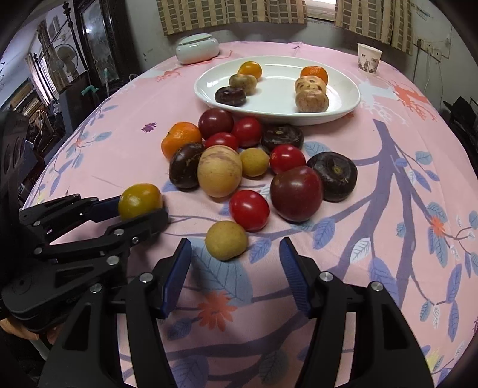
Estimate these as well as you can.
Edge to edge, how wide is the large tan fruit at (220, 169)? Roughly 3.4 cm
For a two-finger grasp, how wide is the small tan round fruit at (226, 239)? Roughly 2.8 cm
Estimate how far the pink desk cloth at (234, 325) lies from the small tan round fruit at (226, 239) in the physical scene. Roughly 5.9 cm
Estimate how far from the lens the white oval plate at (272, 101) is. Roughly 23.2 cm
